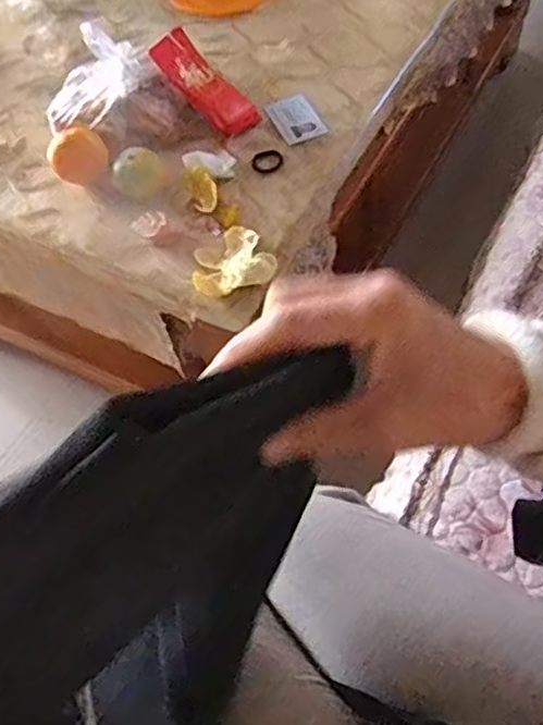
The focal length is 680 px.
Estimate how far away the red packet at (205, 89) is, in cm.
83.1
